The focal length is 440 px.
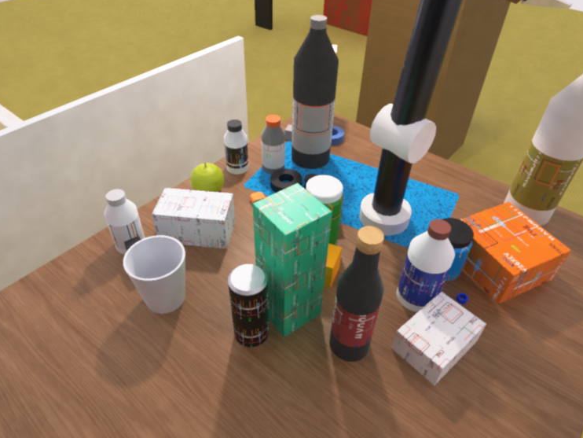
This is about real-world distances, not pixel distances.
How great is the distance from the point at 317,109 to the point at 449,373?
535mm

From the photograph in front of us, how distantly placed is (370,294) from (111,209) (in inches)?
17.79

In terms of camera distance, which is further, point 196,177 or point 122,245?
point 196,177

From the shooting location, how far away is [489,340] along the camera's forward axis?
683mm

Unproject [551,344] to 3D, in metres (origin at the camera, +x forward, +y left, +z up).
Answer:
(0.679, -0.392, -0.190)

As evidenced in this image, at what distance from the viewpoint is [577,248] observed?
83.0 centimetres

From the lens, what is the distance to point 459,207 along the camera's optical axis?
2.972 feet

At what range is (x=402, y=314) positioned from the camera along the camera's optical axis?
714 mm

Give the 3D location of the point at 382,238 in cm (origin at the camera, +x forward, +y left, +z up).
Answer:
(51.1, -10.4, -2.2)

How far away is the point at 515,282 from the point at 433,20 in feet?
1.364

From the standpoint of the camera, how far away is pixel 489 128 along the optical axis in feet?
8.565

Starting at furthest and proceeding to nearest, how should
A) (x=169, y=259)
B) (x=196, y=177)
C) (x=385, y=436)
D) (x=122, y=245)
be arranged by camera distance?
(x=196, y=177)
(x=122, y=245)
(x=169, y=259)
(x=385, y=436)

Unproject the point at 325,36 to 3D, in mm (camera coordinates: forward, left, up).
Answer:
(824, -63, 339)

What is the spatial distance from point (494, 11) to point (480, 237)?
152.7 centimetres

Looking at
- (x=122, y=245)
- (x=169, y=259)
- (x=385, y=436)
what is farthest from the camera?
(x=122, y=245)

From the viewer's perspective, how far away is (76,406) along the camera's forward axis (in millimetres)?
593

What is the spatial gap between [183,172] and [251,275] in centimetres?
80.9

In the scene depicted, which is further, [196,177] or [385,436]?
[196,177]

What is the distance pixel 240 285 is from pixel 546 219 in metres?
0.631

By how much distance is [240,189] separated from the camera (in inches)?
36.85

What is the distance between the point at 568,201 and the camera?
2.136 m

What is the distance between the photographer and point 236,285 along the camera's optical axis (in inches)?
22.82

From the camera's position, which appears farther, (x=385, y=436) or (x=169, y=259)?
(x=169, y=259)
